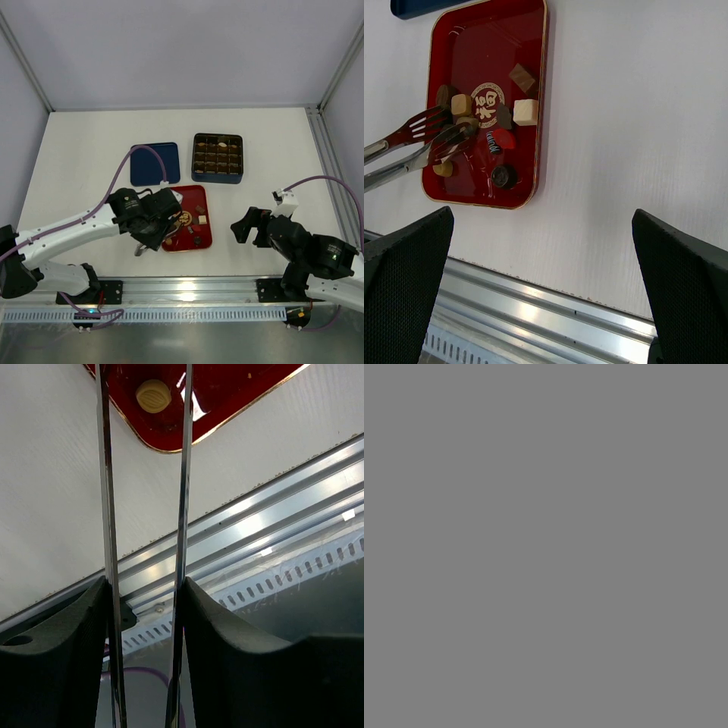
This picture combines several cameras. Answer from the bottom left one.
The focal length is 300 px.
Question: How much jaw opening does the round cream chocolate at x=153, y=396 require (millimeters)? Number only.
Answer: 23

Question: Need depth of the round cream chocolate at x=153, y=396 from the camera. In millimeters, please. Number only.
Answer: 205

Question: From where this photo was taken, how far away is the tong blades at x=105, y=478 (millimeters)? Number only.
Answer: 256

